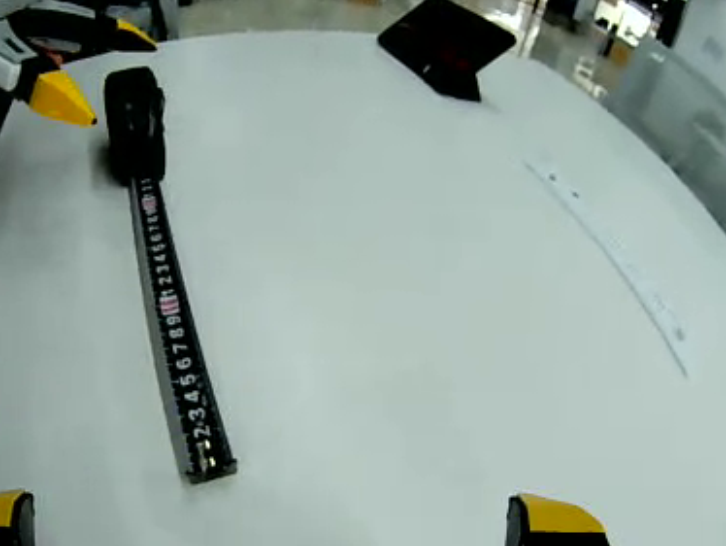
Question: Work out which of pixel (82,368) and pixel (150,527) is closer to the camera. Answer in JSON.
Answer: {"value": "pixel (150,527)"}

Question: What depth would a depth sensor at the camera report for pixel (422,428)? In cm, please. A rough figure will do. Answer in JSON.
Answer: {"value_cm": 22}

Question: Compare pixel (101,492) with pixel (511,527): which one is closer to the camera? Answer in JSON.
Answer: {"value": "pixel (511,527)"}

